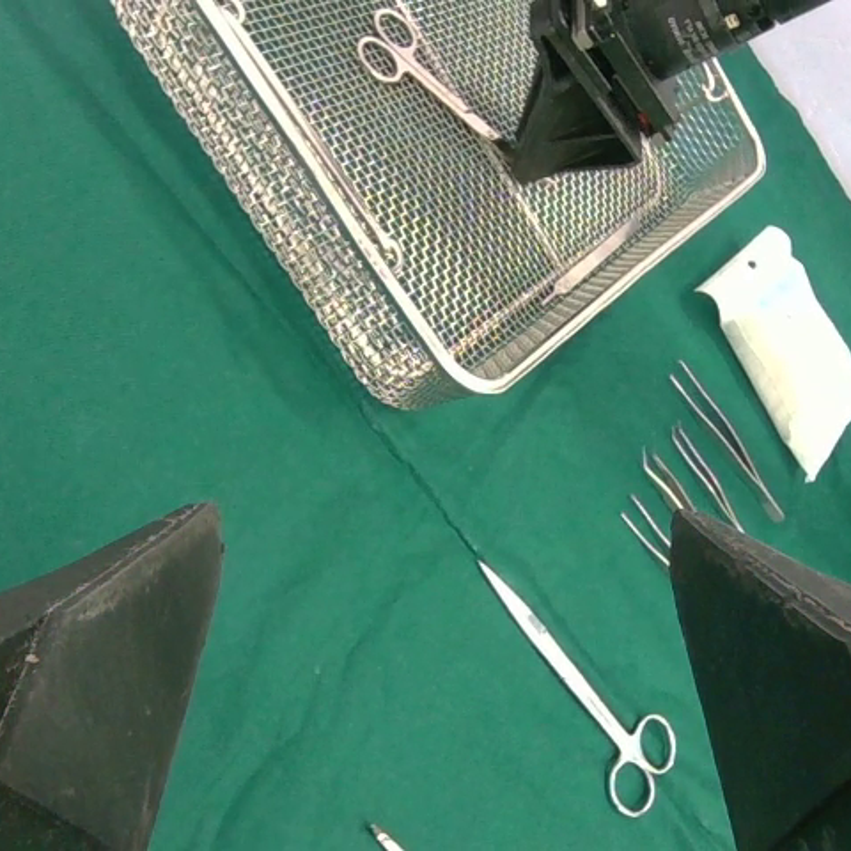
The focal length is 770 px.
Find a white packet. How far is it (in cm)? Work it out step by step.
Pixel: (796, 362)
Edges: (738, 255), (840, 435)
Span in pixels = sqrt((840 - 738)**2 + (435 - 255)**2) = 207 px
Actual span ~ 15.3 cm
Depth = focal length * actual span / span in pixels = 770 * 15.3 / 207 = 56.9 cm
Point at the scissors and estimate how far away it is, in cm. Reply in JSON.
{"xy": [630, 740], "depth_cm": 40.2}
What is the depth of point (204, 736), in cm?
28.3
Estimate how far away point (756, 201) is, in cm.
63.5
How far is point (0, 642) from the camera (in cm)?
8.0
